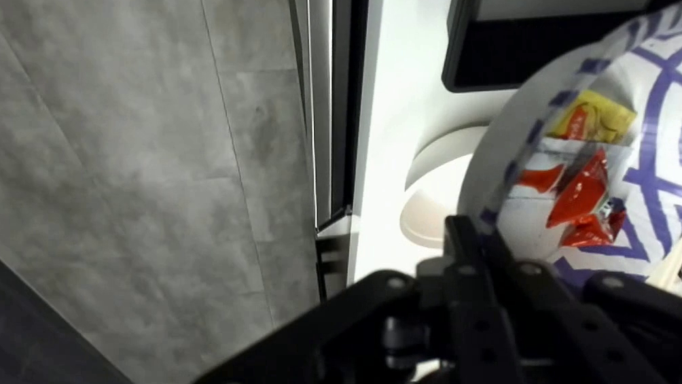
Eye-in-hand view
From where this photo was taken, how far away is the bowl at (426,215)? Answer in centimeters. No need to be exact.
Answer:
About 46 cm from the camera.
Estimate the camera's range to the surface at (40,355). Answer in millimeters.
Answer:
2771 mm, roughly.
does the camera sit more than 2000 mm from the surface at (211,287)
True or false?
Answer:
True
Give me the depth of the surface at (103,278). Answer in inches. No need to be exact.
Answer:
Estimated at 88 in.
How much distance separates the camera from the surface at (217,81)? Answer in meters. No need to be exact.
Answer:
It's 1.43 m away.
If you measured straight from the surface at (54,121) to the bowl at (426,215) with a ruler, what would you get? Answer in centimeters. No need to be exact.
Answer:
136 cm or so.
